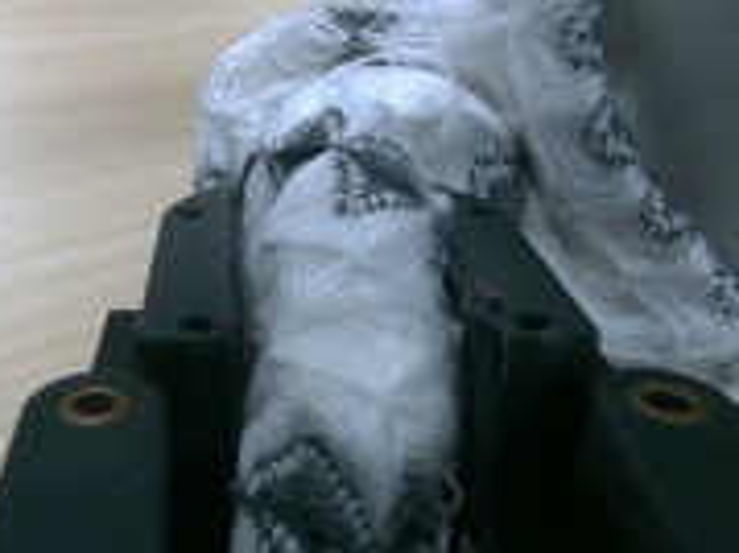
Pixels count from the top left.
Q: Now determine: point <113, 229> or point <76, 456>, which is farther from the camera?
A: Point <113, 229>
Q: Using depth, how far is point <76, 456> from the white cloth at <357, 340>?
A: Roughly 2.8 cm
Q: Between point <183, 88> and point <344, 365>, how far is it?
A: Roughly 28.4 cm
